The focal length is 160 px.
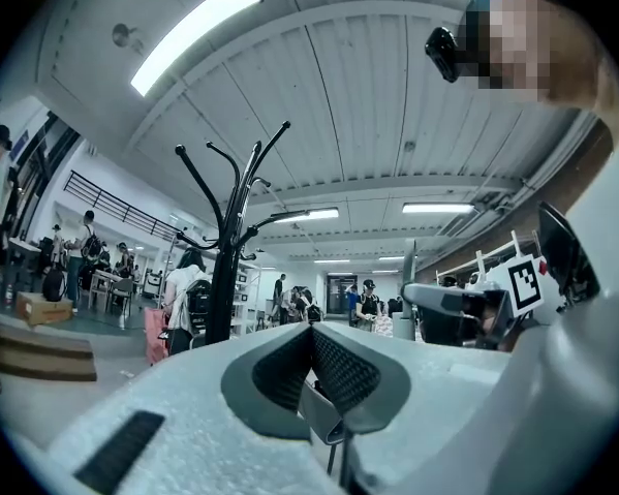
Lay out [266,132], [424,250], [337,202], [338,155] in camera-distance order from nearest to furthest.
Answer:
1. [266,132]
2. [338,155]
3. [337,202]
4. [424,250]

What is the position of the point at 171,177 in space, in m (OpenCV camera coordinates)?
(-2.260, -1.149, 1.915)

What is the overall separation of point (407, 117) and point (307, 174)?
1373 millimetres

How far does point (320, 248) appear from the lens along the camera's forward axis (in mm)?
3828

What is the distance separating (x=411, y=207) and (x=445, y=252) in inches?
97.15

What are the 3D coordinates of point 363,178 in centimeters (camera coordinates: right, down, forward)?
(74.9, -96.8, 200.3)

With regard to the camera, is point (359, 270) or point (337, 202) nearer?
point (337, 202)

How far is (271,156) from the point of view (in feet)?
5.714

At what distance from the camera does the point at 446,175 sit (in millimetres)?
1639

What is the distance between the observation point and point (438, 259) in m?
3.427

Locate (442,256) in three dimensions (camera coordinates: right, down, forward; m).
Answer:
(3.417, 0.241, 3.277)

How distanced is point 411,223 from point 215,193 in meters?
3.866

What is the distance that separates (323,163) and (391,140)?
2.765 ft

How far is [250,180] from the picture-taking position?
406mm

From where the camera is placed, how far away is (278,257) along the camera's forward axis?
13.731 ft

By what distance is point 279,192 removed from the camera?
2.357 metres

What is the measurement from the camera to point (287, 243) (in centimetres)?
379.3

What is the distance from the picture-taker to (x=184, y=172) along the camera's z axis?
1.859 m

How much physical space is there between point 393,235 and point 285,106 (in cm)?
311.3

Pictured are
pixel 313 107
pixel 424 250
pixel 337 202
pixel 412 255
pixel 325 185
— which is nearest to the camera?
pixel 412 255

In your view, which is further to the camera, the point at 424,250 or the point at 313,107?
the point at 424,250

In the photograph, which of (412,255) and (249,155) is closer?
(412,255)

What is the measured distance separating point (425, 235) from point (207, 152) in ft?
13.890
